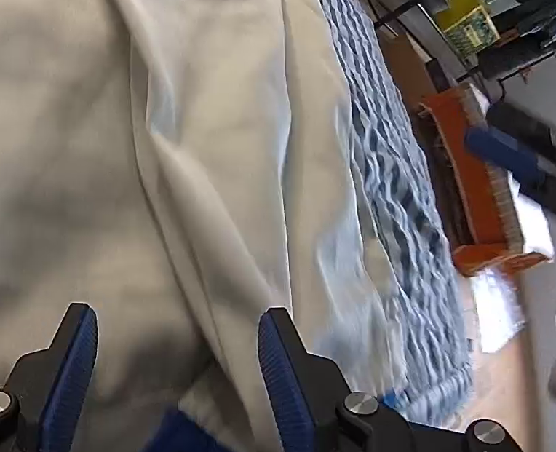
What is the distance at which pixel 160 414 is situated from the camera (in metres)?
0.138

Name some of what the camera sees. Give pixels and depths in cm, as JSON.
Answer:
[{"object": "orange crate", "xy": [475, 188], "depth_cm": 157.2}]

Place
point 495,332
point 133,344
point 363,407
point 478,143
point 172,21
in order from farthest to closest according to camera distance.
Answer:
point 495,332 > point 478,143 > point 172,21 > point 133,344 > point 363,407

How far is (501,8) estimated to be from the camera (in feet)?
6.761

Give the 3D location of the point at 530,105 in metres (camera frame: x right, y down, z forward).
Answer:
(1.857, -0.800, 2.755)

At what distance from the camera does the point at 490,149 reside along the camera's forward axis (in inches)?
9.92

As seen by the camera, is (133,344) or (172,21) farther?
(172,21)

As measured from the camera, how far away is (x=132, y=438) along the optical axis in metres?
0.128

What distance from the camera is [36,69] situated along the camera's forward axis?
0.141 meters

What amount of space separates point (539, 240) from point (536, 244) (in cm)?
13.9

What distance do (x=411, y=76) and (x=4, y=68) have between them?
190.2cm

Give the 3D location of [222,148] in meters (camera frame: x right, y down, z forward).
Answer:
(-0.023, -0.032, 0.182)

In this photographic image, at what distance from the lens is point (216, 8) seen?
0.236m

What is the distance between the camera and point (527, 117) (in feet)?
0.667

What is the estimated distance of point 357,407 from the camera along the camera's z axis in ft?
0.258

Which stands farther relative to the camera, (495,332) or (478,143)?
(495,332)

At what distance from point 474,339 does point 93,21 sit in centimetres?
174.0

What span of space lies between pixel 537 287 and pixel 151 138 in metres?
3.110
